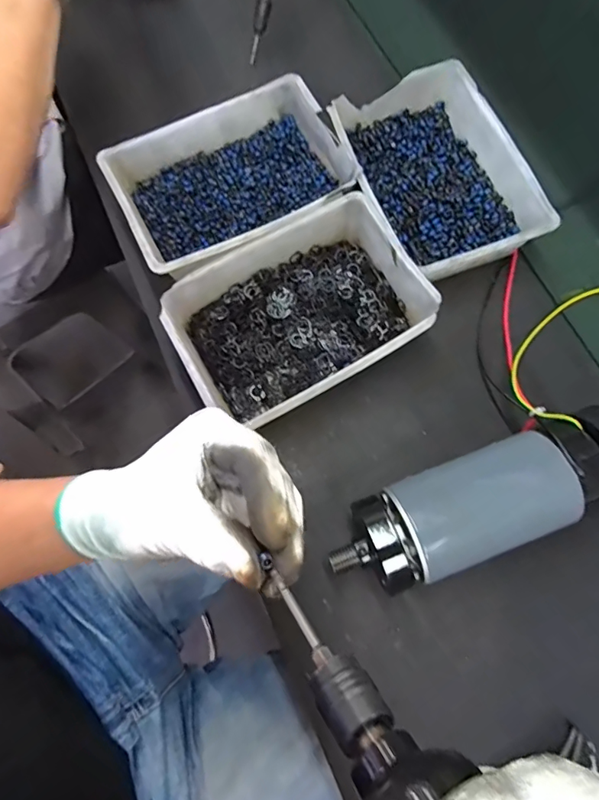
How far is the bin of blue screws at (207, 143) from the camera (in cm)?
43.9
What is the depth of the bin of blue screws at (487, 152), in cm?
44.6
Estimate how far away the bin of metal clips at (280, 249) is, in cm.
39.8
